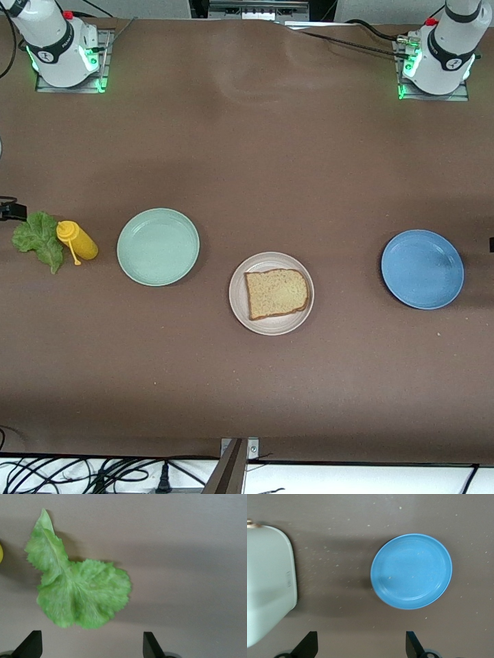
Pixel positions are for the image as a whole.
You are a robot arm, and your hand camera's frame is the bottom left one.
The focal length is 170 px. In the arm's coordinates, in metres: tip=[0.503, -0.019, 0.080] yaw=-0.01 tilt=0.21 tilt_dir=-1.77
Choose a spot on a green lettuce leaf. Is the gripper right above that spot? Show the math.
Green lettuce leaf: at (80, 592)
Where the gripper would land: (99, 599)
Error right in the image ≈ -0.026 m
Error up in the image ≈ 0.010 m
Image right, in the arm's axes = (cos(yaw), sin(yaw)) = (cos(-0.01), sin(-0.01)) = (1.000, -0.010)
Image up, in the arm's axes = (-sin(yaw), cos(yaw)) = (0.010, 1.000)
Move = error right * image right + error up * image up = -0.026 * (1.000, -0.010) + 0.010 * (0.010, 1.000) = (-0.026, 0.010) m
New position = tip + move = (0.503, -0.019) + (-0.026, 0.010) = (0.477, -0.009) m
Length of the move = sqrt((-0.026)^2 + 0.010^2) = 0.028 m
Lined up (within 0.02 m)? 0.028 >= 0.02, so no
